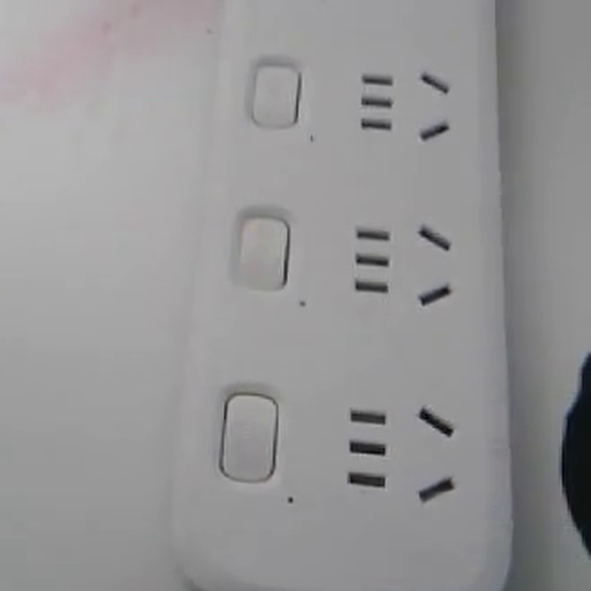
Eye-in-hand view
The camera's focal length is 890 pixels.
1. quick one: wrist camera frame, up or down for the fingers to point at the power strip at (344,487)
down
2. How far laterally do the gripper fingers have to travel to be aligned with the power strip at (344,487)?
right: 0.023 meters
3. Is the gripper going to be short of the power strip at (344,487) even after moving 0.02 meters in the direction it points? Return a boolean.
true
